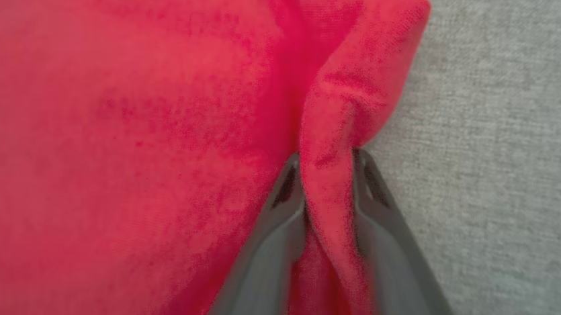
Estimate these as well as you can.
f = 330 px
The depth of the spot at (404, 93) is 0.093 metres.
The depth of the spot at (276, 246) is 0.070 metres.
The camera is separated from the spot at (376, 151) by 0.094 metres.
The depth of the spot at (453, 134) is 0.089 metres.
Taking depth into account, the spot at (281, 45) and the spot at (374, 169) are 0.047 metres apart.
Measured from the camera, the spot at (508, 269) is 0.082 metres away.
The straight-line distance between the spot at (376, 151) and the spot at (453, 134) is 0.022 metres.
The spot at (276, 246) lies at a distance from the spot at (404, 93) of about 0.057 metres.
